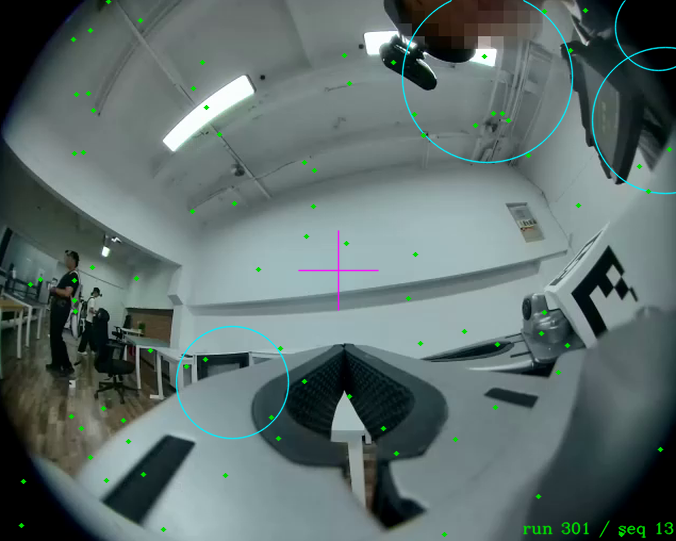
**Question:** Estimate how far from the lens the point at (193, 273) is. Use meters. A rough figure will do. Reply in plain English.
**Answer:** Along the camera's viewing axis, the point at (193, 273) is 2.1 m out.

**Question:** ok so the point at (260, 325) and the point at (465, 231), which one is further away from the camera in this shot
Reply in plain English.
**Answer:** Of the point at (260, 325) and the point at (465, 231), the more remote from the camera is the point at (260, 325).

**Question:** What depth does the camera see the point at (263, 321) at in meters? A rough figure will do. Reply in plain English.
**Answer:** The photo places the point at (263, 321) at a depth of 1.7 m.

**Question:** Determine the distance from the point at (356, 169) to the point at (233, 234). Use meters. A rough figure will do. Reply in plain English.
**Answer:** The vector from the point at (356, 169) to the point at (233, 234) has a length of 1.9 m.

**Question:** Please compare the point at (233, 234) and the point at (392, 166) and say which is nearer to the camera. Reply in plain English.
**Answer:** Measured from the camera, the closer of the point at (233, 234) and the point at (392, 166) is the point at (392, 166).

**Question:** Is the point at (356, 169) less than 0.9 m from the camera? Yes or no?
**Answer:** no

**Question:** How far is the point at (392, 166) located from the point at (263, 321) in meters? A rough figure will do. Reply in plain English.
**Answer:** The actual distance between the point at (392, 166) and the point at (263, 321) is close to 2.4 m.

